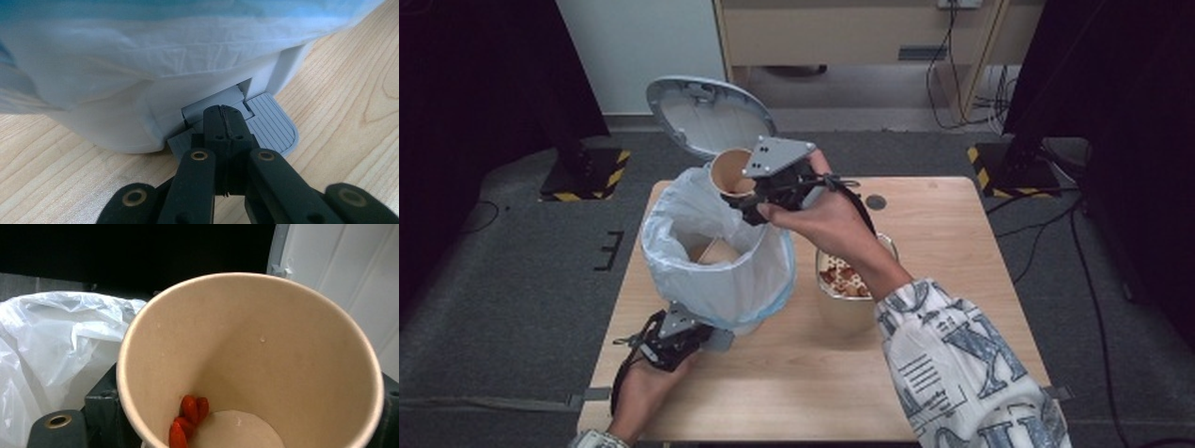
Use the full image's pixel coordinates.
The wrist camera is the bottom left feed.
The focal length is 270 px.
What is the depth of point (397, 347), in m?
0.13
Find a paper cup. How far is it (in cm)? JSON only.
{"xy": [250, 385], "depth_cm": 14.6}
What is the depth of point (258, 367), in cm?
13.2
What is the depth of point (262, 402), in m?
0.15
